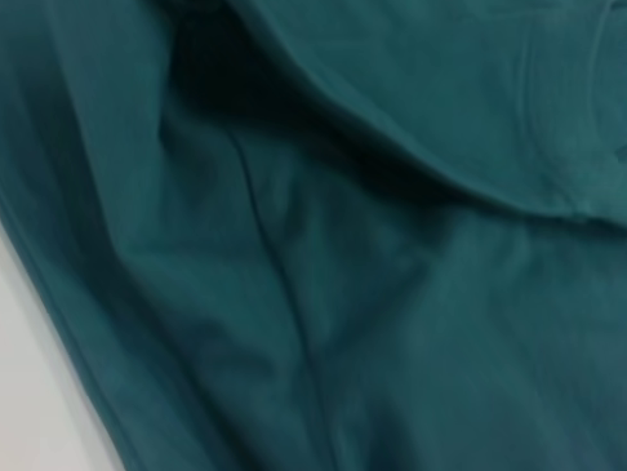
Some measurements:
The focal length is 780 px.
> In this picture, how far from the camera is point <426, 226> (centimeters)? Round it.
26
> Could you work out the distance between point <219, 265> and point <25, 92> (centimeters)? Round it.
9
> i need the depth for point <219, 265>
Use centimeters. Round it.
23
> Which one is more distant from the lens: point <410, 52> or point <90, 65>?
point <410, 52>
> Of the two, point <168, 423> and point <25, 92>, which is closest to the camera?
point <168, 423>
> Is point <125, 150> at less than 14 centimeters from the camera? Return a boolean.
False
